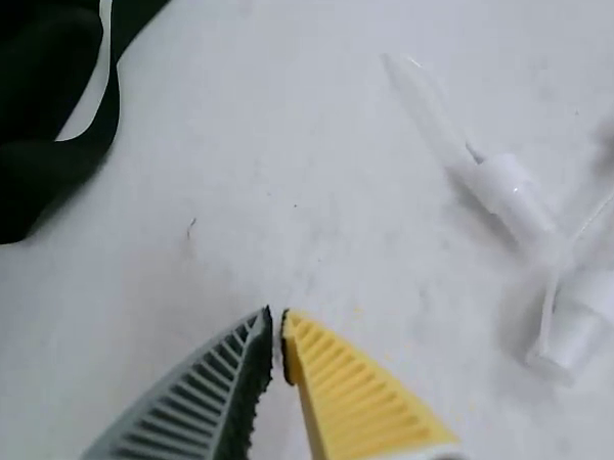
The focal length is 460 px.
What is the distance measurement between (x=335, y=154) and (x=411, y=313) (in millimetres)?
98

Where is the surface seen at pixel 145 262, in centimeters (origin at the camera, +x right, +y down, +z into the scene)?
(-8.6, 1.7, 24.5)

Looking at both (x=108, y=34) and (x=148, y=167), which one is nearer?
(x=148, y=167)

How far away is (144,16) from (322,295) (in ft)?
0.877

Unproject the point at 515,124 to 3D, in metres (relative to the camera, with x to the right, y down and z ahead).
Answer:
(0.106, -0.054, 0.237)

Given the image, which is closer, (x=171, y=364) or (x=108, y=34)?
(x=171, y=364)

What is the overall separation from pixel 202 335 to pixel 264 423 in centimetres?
5.1

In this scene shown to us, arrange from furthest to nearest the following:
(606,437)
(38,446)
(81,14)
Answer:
(81,14)
(38,446)
(606,437)

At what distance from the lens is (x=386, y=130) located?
0.832 feet

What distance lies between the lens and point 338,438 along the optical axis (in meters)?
0.086

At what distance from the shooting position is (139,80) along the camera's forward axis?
32.1 centimetres

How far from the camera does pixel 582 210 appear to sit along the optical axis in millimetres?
207

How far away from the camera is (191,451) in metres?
0.081

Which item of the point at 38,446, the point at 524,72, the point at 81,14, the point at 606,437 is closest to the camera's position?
the point at 606,437

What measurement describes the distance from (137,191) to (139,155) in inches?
1.09

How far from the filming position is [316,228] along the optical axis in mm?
232

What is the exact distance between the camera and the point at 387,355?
0.641ft

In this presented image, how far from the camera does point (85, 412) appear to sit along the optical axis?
0.212m

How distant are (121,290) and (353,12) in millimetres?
228

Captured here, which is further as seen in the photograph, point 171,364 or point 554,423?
point 171,364

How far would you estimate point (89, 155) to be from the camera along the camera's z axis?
0.931ft

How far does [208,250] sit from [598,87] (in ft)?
0.711

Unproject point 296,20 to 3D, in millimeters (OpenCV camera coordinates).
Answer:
(-7, -143, 318)
